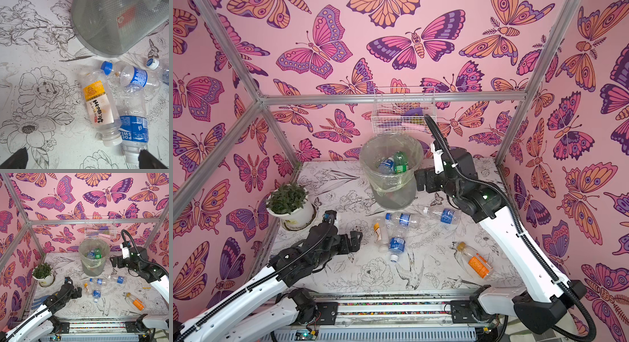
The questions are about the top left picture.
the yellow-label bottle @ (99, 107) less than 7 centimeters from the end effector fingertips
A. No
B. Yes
A.
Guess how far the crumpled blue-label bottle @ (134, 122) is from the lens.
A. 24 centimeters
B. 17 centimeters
A.
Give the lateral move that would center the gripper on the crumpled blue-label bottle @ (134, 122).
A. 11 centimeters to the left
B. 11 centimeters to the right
B.
